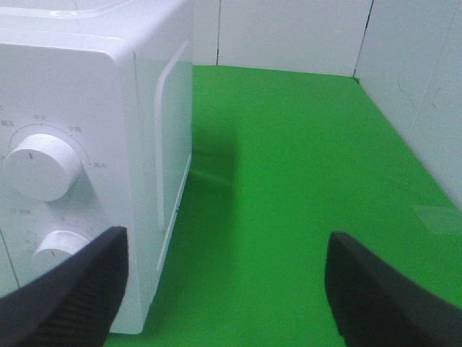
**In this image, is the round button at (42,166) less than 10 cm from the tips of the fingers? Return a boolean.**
False

